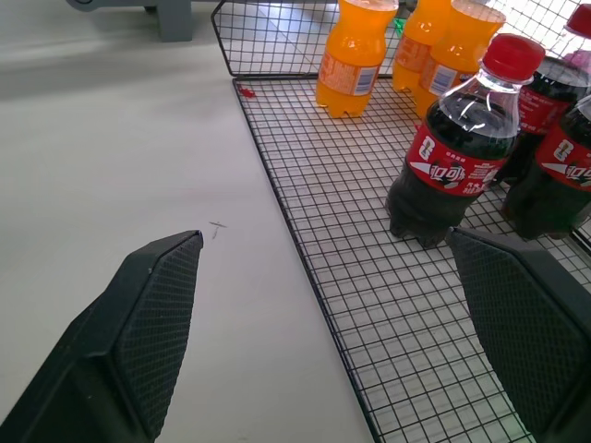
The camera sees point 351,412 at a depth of 20.9 cm.
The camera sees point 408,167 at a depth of 29.2 cm.
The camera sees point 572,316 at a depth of 6.0 cm.
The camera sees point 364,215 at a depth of 31.8 cm.
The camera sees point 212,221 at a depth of 29.0 cm.
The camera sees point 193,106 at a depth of 39.2 cm.
